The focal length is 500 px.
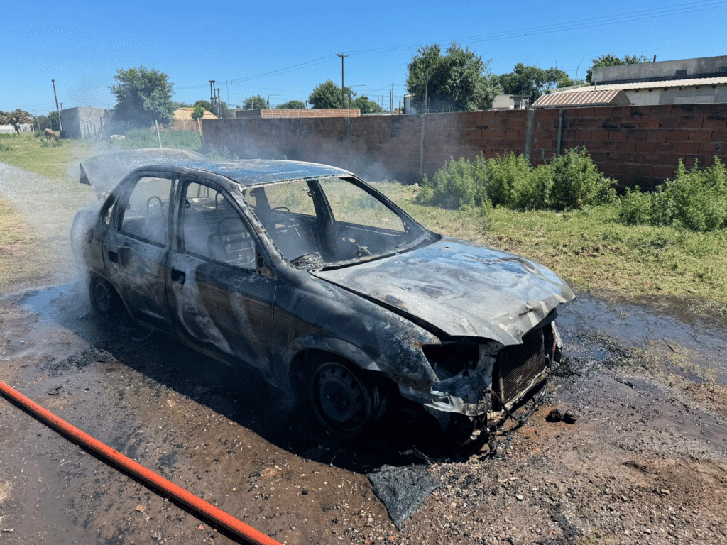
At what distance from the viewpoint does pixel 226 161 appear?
4.41 metres

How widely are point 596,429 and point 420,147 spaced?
13.1 m

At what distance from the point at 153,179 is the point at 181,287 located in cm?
167

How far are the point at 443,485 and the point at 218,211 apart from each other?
9.47 ft

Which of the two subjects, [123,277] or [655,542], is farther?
[123,277]

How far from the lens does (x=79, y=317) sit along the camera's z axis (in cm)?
522

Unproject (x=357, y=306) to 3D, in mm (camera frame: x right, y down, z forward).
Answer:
(-35, 197, 2852)

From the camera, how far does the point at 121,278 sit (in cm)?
431

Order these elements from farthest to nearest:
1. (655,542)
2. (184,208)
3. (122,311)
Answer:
(122,311) → (184,208) → (655,542)

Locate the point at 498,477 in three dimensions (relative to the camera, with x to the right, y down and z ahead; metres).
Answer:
(0.76, 1.16, 2.81)

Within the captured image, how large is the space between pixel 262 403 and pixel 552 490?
2.00 metres

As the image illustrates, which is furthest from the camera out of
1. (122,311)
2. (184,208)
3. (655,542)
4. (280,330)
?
(122,311)

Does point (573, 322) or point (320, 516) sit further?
point (573, 322)

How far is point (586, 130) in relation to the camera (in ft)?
37.4

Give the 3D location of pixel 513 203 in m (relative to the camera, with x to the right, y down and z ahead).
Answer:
(3.29, -1.52, 10.91)

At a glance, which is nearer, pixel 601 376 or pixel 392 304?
pixel 392 304

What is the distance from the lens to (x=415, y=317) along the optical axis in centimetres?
274

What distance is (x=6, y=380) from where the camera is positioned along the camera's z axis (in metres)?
4.02

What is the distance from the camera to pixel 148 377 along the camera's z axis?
13.1 ft

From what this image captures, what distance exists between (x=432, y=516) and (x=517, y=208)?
927 centimetres

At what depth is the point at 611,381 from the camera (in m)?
3.92

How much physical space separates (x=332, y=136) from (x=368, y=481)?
1687 centimetres

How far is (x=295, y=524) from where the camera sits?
2.51m
